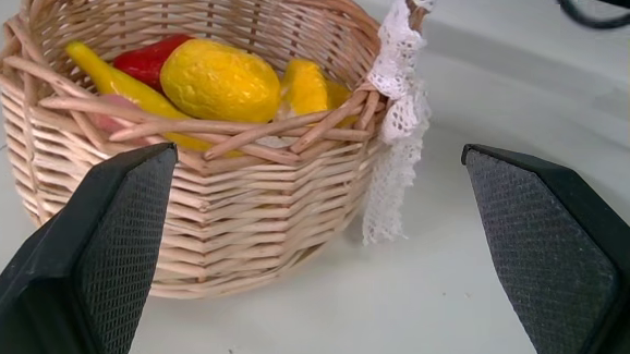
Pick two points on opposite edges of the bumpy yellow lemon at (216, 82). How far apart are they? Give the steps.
Actual span ~ 6.9 cm
Edge pixels: (163, 66), (278, 102)
Apparent span = sqrt((278 - 163)**2 + (102 - 66)**2) = 121 px
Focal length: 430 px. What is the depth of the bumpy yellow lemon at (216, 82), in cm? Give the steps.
Depth = focal length * actual span / apparent span = 430 * 6.9 / 121 = 24.5 cm
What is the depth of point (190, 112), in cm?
24.9
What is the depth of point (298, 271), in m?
0.224
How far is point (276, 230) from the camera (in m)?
0.184
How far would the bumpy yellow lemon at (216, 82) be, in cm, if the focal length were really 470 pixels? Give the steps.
Depth = focal length * actual span / apparent span = 470 * 6.9 / 121 = 26.8 cm
